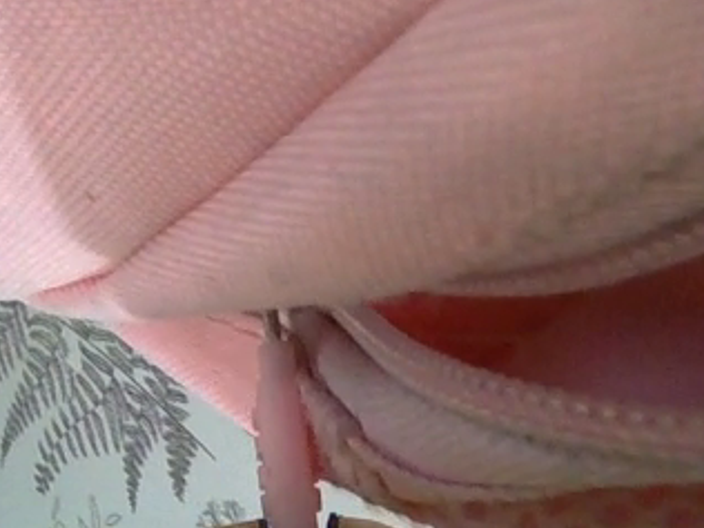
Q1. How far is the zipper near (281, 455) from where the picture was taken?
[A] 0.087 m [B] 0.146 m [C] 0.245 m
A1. A

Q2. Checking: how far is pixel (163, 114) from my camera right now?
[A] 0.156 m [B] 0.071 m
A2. B

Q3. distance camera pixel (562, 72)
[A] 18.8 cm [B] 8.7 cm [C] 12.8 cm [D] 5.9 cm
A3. D

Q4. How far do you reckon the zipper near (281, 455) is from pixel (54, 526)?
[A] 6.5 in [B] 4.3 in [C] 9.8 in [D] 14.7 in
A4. A

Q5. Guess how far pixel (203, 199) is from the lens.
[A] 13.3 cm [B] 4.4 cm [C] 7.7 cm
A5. C

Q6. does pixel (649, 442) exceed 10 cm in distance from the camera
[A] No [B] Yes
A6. A

